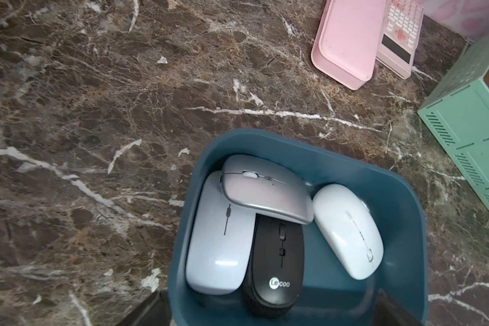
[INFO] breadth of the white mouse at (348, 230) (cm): 6.0
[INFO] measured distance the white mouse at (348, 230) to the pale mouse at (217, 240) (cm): 14.1
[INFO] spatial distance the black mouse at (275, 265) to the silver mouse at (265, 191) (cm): 6.6
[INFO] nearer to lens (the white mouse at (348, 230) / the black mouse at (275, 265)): black mouse
